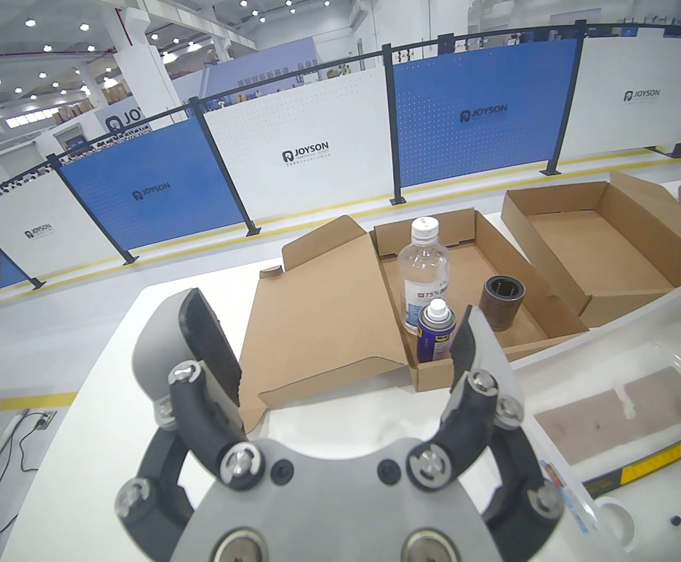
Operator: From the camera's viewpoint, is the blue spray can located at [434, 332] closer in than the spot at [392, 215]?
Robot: yep
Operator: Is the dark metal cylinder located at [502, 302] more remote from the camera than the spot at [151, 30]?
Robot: nope
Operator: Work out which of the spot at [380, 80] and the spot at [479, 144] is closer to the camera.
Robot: spot at [380, 80]
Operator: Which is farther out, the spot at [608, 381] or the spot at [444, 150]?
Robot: spot at [444, 150]
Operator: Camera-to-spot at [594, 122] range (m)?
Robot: 1.98
